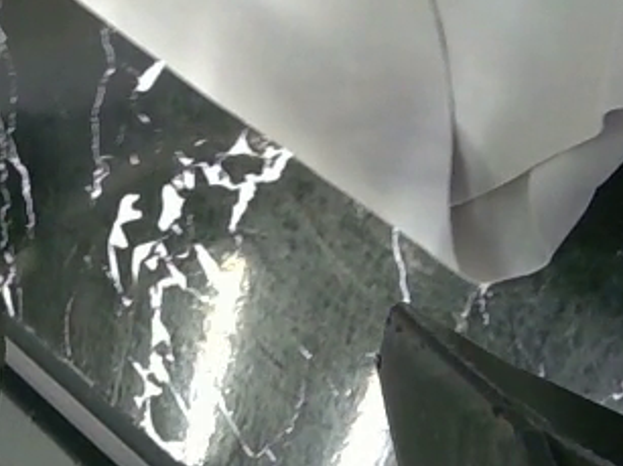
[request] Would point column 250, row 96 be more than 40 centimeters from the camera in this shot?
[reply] No.
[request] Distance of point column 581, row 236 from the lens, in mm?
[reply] 155 millimeters.
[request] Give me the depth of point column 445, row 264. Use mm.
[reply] 174 millimeters.
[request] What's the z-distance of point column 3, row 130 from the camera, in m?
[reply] 0.258 meters.
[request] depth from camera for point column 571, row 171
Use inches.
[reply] 6.0 inches.
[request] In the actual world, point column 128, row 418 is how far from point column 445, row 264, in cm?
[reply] 14.2 centimeters.
